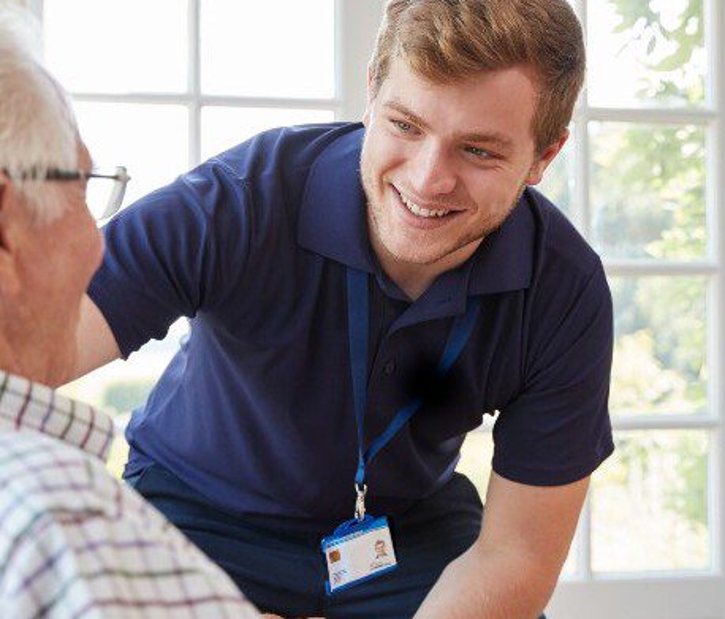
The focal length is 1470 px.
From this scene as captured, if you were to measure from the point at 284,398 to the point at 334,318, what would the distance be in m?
0.14

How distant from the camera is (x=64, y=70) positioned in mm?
3230

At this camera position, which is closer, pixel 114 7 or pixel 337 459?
pixel 337 459

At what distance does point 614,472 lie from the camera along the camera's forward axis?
3.50 metres

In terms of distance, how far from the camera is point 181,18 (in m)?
3.29

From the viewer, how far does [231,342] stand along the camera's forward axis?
211 cm

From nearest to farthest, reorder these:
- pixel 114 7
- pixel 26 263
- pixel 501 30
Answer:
pixel 26 263
pixel 501 30
pixel 114 7

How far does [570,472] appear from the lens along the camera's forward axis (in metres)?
2.16

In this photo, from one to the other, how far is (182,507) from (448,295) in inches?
20.7

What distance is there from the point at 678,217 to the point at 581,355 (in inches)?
59.8

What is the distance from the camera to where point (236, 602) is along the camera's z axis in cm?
95

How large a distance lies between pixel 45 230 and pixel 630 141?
2.65 meters

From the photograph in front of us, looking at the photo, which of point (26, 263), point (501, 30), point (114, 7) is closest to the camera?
point (26, 263)

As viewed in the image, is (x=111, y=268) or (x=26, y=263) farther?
(x=111, y=268)

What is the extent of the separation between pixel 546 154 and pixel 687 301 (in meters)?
1.56

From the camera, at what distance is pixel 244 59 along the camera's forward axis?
10.9ft

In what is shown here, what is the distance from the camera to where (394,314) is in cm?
209

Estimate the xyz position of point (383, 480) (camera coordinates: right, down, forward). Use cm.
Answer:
(3, 25, 217)

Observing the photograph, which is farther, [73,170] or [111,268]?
[111,268]

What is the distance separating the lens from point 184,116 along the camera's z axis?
329cm

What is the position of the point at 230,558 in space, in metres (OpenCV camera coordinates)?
(-0.20, 0.37, 2.17)

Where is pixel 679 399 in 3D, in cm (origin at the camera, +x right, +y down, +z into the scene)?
(78, 22, 356)

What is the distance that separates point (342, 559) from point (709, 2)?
205 centimetres
